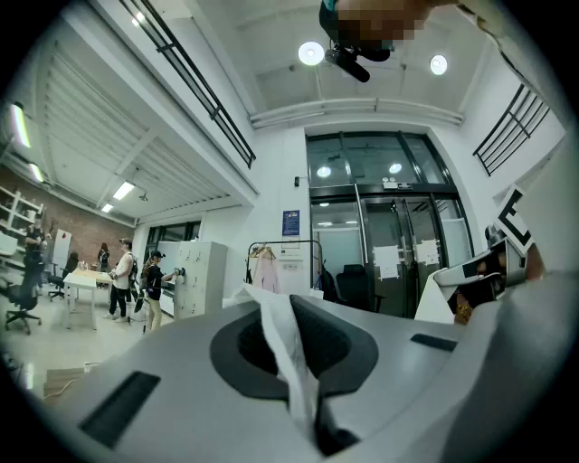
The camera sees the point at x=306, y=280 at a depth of 2.04 m.
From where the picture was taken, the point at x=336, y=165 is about 3.02 m away.
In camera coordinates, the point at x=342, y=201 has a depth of 2.64 m.
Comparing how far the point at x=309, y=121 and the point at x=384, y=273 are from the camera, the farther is the point at x=309, y=121.
